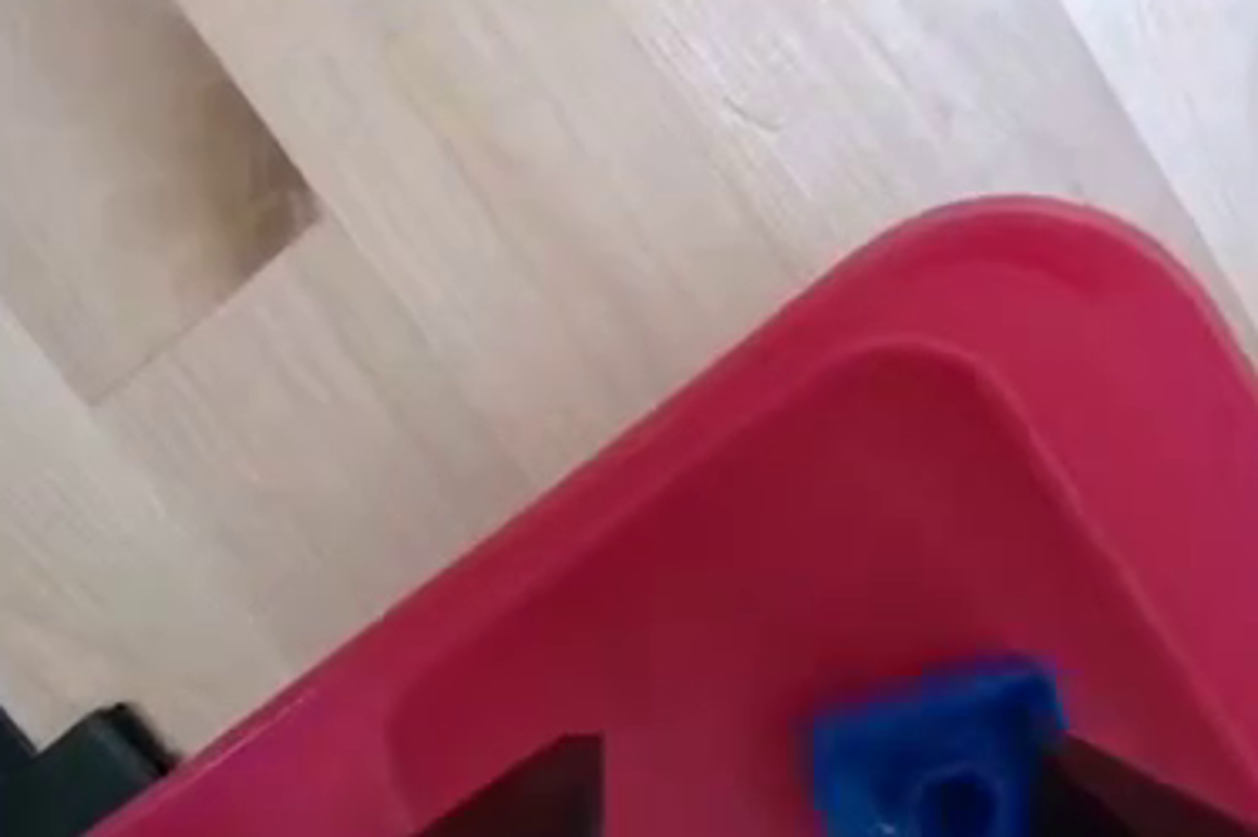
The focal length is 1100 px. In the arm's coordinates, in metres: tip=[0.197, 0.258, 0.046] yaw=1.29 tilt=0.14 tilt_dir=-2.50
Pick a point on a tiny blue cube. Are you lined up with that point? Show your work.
Tiny blue cube: pixel (940, 805)
Going straight down, the gripper lands at: (825, 622)
Offset right in the image: about 0.016 m
Offset up in the image: about -0.018 m
Image right, in the arm's axes = (cos(yaw), sin(yaw)) = (cos(1.29), sin(1.29)) = (0.277, 0.961)
Image up, in the arm's axes = (-sin(yaw), cos(yaw)) = (-0.961, 0.277)
Move = offset right * image right + offset up * image up = 0.016 * (0.277, 0.961) + (-0.018) * (-0.961, 0.277) = (0.022, 0.010) m
Target = tip + move = (0.197, 0.258) + (0.022, 0.010) = (0.219, 0.268) m
Distance to move = sqrt(0.022^2 + 0.010^2) = 0.024 m
Lined up (within 0.02 m)? 0.024 >= 0.02, so no
